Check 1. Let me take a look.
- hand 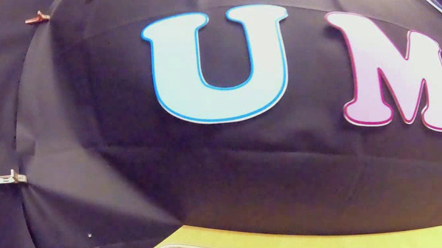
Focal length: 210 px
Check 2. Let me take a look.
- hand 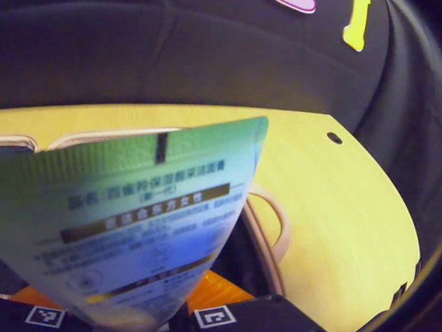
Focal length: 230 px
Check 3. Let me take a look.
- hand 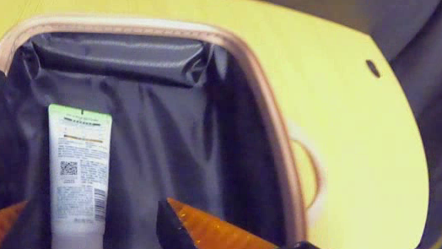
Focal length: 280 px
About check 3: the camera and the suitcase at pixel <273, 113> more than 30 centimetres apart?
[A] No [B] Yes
A
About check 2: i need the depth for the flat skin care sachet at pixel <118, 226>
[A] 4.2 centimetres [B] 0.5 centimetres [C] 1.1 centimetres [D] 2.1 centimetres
A
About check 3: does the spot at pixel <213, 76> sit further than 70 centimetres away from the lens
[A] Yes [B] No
B
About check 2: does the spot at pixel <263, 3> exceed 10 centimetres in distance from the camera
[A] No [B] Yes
B
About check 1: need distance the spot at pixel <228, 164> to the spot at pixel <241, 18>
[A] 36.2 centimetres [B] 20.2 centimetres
A
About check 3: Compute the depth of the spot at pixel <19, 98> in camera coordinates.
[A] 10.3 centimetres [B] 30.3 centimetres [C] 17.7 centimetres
C
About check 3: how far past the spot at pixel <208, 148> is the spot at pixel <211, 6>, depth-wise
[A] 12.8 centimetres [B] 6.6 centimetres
A
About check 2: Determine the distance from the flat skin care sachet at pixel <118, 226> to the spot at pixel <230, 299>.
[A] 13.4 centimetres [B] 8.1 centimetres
B
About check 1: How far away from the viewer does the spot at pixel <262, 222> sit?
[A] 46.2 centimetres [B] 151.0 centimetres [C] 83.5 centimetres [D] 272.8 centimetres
A
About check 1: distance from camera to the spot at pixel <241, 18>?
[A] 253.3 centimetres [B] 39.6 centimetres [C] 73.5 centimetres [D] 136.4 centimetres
B
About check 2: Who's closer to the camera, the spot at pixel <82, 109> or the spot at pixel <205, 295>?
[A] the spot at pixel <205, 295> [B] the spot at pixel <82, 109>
A
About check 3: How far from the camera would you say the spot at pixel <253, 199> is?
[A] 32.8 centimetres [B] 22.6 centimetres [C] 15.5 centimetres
B
